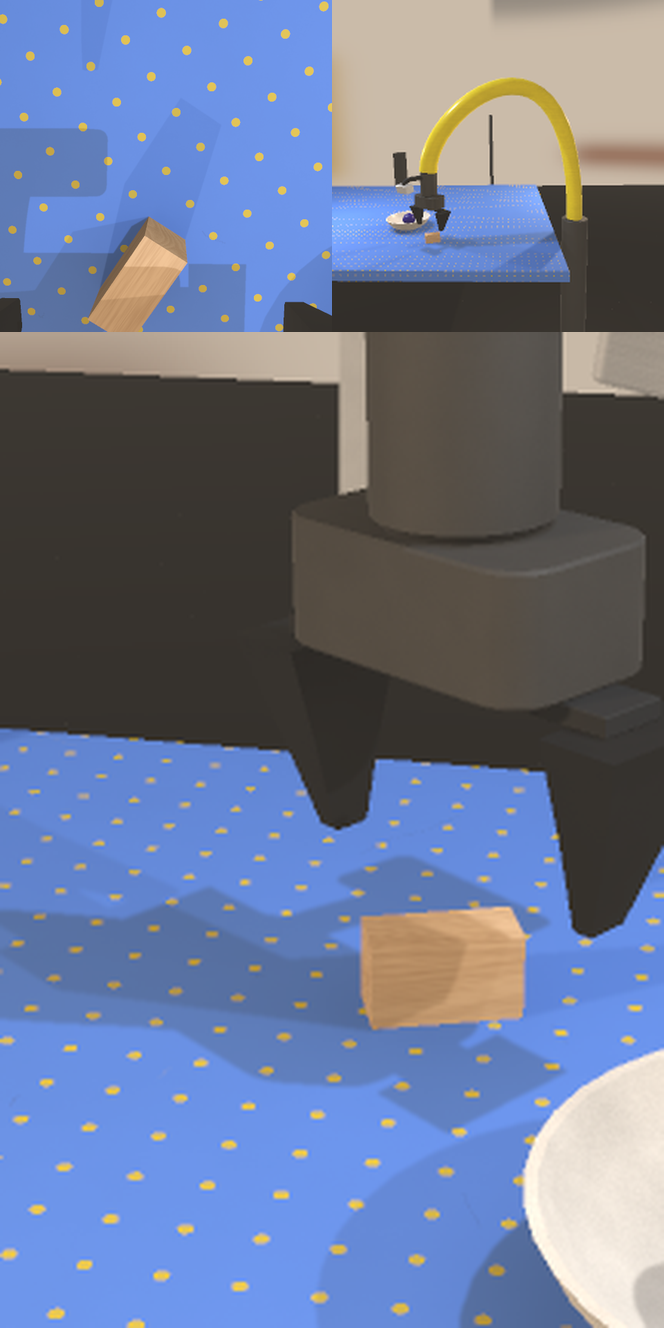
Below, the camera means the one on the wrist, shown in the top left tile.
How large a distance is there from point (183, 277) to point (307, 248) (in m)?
0.060

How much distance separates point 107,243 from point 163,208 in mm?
32

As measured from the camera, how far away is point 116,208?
0.170 meters

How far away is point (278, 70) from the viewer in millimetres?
158

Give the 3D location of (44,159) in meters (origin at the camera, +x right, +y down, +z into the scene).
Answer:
(-0.055, -0.003, 0.167)

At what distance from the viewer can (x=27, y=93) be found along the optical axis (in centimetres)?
16.2

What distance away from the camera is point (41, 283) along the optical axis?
17.7cm

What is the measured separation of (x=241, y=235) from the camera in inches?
6.73

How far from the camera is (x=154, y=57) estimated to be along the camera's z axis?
0.520 ft

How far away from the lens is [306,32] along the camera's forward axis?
156 millimetres

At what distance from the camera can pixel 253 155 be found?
16.5 centimetres

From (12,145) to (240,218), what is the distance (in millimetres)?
109

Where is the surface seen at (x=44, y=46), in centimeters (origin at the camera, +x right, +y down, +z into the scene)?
(-5.3, -5.2, 15.9)

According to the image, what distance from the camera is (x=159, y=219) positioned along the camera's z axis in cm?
17.0

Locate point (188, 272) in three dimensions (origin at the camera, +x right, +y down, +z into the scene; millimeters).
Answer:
(11, 51, 174)
